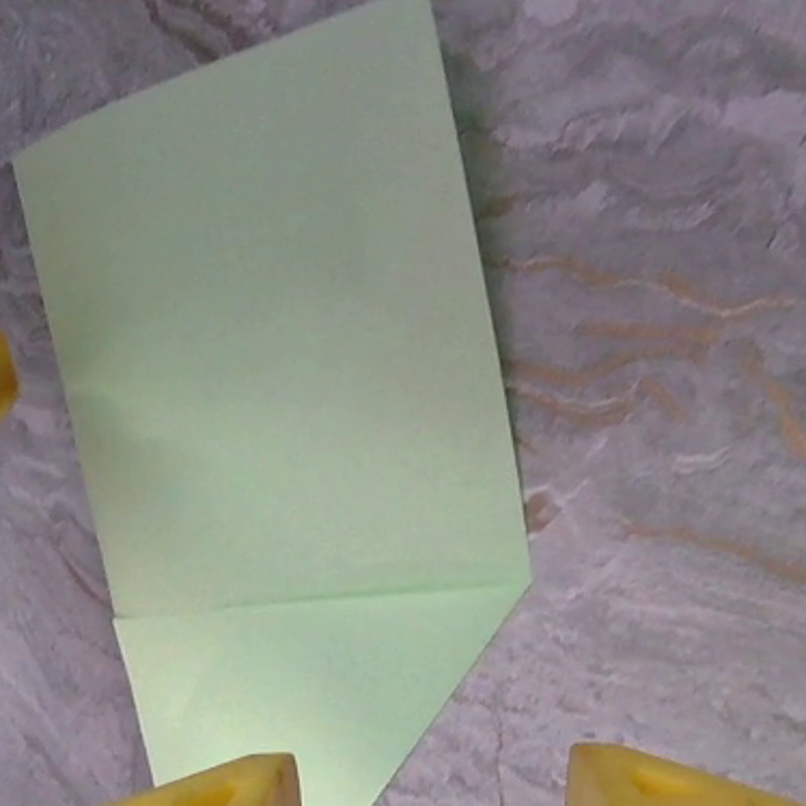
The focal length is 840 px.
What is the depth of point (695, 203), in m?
0.123
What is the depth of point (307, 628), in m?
0.171
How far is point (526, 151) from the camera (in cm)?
14.1
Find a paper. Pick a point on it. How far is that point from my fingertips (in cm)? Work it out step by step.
Where the fingertips would meet: pixel (434, 789), depth ≈ 9.3 cm
Paper: pixel (272, 384), depth ≈ 16.9 cm
Forward = object depth - fingertip depth = 16.9 - 9.3 = 7.6 cm
Right of the fingertips ≈ -3.2 cm
Down from the fingertips ≈ -5.3 cm
Straight-line distance = sqrt(forward^2 + right^2 + down^2) = sqrt(7.6^2 + (-3.2)^2 + (-5.3)^2) = 9.8 cm
